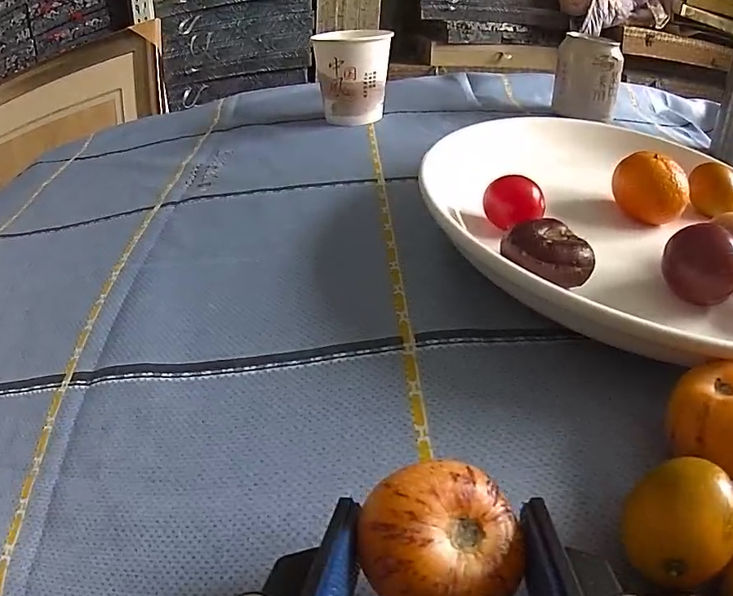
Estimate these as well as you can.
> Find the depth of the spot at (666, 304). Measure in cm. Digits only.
20.6
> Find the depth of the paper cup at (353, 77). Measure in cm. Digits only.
41.2
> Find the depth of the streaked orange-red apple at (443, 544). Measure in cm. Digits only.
9.4
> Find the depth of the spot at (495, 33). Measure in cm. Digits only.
117.2
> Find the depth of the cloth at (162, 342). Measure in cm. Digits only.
21.6
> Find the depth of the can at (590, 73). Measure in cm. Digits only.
41.4
